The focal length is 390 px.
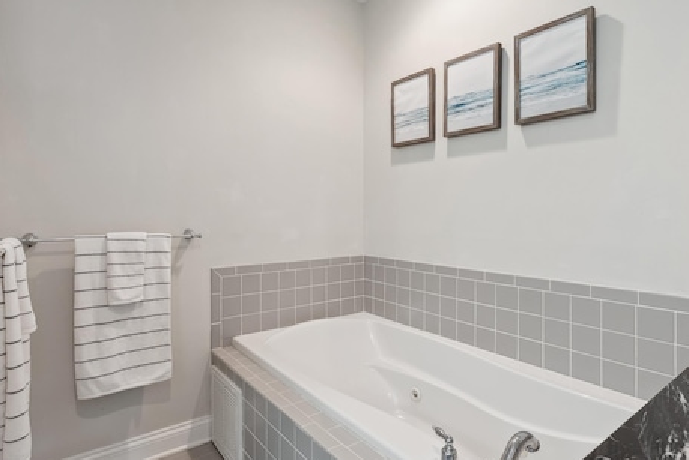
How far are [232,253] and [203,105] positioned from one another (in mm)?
791

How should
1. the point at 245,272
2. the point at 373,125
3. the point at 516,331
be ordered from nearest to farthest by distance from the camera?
the point at 516,331
the point at 245,272
the point at 373,125

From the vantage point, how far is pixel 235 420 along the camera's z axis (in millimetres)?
1805

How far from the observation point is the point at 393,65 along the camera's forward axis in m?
2.43

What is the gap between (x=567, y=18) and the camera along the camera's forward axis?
1.59 m

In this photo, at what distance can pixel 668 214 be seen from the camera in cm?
140

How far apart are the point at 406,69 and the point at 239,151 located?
1100 mm

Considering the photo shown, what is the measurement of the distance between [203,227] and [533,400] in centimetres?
173

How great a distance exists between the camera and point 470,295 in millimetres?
2031

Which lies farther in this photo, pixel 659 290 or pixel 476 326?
pixel 476 326

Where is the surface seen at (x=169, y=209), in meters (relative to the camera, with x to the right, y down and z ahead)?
(-0.87, -0.10, 1.95)

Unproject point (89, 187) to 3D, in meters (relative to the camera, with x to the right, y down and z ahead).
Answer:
(-1.13, -0.19, 1.75)

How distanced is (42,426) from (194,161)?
1.34 meters

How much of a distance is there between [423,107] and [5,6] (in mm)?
1926

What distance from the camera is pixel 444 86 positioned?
83.1 inches

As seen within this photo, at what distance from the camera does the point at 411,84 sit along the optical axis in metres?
2.29

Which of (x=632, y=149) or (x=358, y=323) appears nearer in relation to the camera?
(x=632, y=149)

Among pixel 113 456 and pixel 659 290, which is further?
pixel 113 456

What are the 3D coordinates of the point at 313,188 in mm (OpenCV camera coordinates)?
(-194, -261, 2452)

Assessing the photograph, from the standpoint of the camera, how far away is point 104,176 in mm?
1779

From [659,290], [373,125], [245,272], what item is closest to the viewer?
[659,290]

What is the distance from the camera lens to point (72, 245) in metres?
1.72

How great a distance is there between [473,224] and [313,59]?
55.2 inches
